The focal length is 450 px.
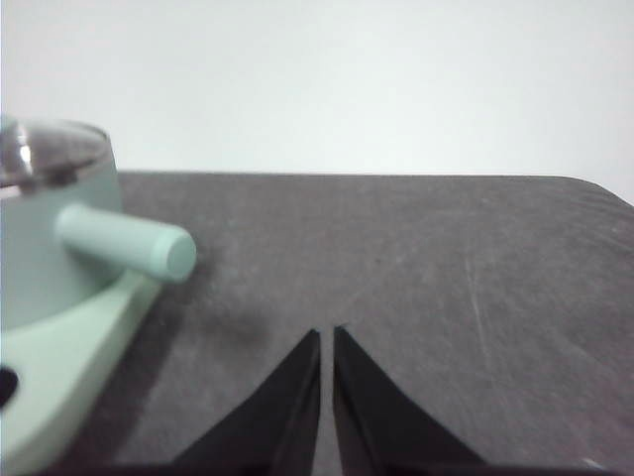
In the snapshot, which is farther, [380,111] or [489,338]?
[380,111]

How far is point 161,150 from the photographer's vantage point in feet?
2.323

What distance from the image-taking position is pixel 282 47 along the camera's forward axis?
0.638 metres

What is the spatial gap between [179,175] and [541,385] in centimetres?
58.4

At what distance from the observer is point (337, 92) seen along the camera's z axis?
2.180 ft

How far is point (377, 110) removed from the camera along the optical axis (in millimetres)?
675

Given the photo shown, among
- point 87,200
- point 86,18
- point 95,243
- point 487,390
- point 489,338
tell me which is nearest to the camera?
point 95,243

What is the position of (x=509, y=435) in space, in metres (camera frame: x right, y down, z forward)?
(0.114, 0.123, 0.276)

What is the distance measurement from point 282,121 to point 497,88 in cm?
32.1

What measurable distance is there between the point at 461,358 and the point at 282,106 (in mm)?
474

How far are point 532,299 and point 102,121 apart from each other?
64.4 cm

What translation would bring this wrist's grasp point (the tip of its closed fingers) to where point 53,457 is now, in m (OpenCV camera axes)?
(-0.138, 0.083, 0.103)

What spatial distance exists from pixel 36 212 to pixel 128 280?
85mm

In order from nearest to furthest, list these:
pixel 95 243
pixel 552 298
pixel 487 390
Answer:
pixel 95 243 < pixel 487 390 < pixel 552 298

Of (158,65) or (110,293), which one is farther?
(158,65)

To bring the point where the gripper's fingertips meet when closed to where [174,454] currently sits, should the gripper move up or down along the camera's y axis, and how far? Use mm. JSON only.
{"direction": "down", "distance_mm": 98}

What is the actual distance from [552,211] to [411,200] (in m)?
0.185

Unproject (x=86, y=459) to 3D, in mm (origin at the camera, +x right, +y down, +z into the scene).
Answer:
(-137, 128, 257)

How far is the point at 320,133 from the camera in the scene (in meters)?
0.692

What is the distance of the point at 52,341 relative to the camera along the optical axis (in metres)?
0.265

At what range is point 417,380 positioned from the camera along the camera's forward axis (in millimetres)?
317

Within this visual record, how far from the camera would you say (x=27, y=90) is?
67.0 cm

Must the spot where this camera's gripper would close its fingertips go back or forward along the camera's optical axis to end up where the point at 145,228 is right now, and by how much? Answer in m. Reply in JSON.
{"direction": "forward", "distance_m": 0.129}

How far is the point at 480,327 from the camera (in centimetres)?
37.2

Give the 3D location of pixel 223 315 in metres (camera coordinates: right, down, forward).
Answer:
(-0.087, 0.068, 0.381)

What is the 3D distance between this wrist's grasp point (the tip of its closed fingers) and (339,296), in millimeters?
289

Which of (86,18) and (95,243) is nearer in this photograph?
(95,243)
